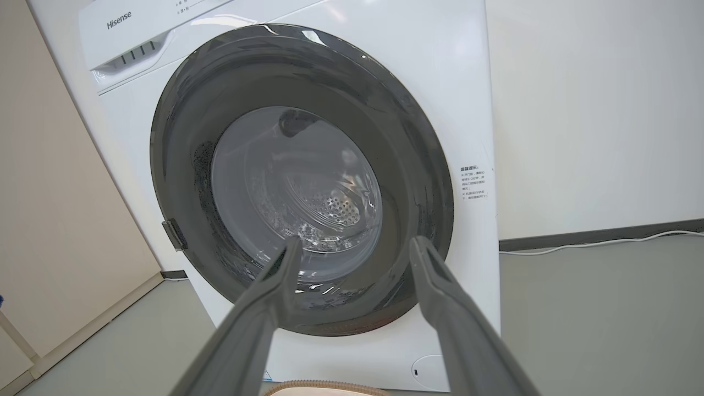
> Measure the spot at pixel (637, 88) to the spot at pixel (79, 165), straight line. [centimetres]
Roughly 146.5 cm in a straight line.
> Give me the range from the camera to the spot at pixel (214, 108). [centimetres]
Its depth is about 34.5 cm.
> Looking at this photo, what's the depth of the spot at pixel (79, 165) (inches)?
That's 29.4 in.
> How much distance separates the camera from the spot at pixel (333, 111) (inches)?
12.0 in.
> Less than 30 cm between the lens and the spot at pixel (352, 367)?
no
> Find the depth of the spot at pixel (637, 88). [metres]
The camera is 0.571 m from the spot at pixel (637, 88).
